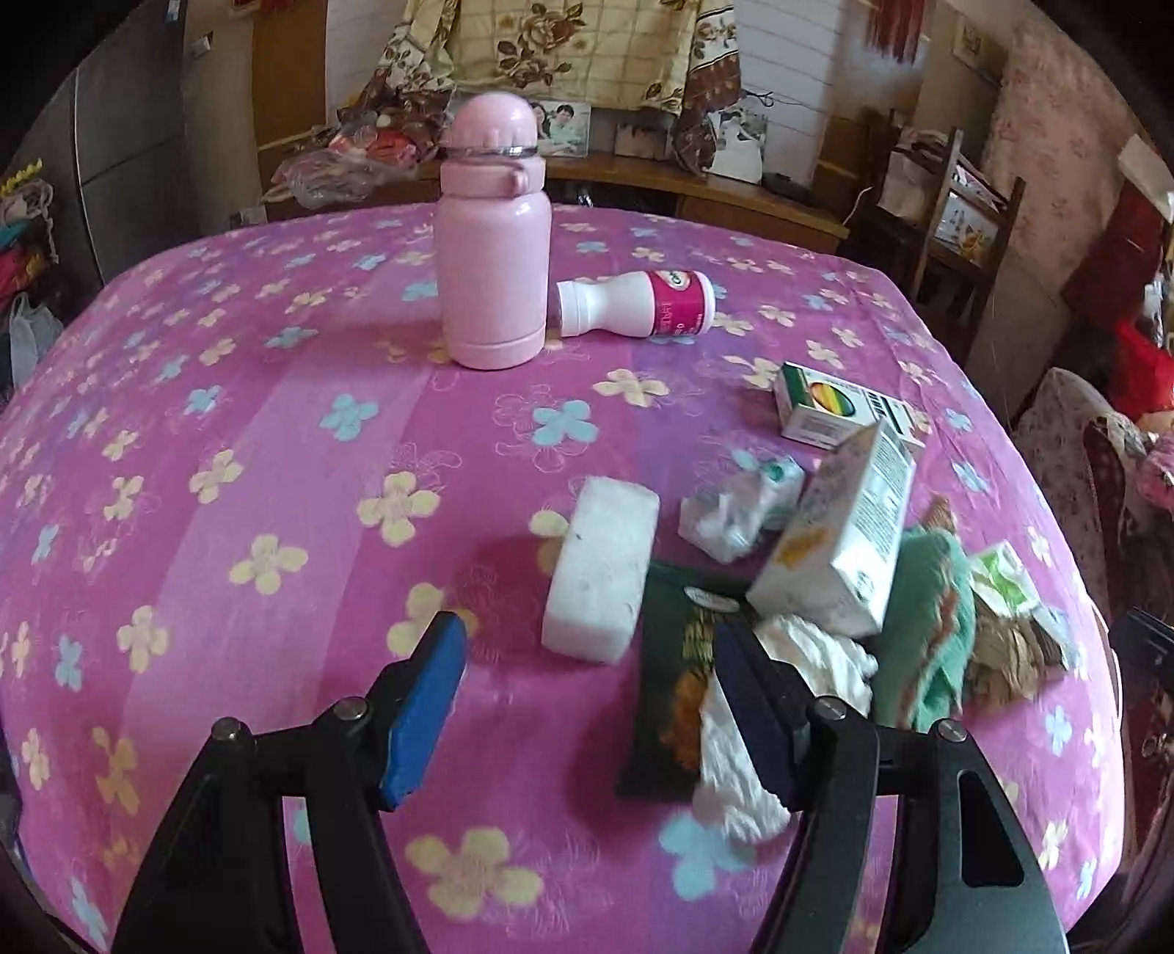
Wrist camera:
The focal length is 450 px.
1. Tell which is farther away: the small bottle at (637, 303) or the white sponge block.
the small bottle
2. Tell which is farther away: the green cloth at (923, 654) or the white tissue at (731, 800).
the green cloth
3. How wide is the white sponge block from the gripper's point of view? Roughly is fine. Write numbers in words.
three centimetres
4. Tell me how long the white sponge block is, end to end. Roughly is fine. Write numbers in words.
seven centimetres
